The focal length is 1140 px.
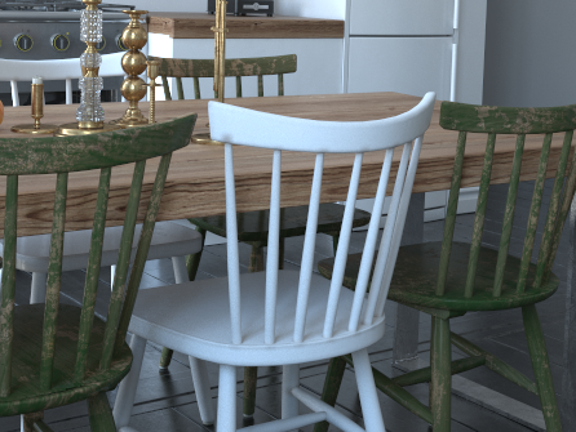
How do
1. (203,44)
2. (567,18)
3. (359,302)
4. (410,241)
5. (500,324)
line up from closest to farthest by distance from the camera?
(359,302) → (410,241) → (500,324) → (203,44) → (567,18)

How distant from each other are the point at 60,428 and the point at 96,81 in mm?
882

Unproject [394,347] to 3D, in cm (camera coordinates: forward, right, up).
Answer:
(311, 29, -35)

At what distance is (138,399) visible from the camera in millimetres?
2839

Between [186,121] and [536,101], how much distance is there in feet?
17.5

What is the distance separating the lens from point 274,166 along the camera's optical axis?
5.77 feet

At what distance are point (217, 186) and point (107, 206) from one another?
19 cm

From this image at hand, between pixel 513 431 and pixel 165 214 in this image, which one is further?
pixel 513 431

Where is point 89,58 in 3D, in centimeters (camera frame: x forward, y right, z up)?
(219, -38, 30)

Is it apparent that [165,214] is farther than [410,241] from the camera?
No

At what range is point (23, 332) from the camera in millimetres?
1907

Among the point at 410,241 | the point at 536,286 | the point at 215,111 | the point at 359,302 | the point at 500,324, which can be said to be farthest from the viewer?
the point at 500,324

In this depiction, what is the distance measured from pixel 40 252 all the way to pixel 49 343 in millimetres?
850

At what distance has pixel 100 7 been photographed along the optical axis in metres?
4.19

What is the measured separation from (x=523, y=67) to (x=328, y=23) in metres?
2.63

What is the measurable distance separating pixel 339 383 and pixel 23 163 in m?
1.14

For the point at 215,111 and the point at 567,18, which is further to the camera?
the point at 567,18

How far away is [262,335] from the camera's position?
1918 mm

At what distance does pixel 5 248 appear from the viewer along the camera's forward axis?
1.54 m

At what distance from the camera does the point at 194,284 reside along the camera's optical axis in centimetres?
222

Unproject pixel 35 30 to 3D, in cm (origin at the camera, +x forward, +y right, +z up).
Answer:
(401, -89, 66)

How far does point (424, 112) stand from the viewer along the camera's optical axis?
1898mm

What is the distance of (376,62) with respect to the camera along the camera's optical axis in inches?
183
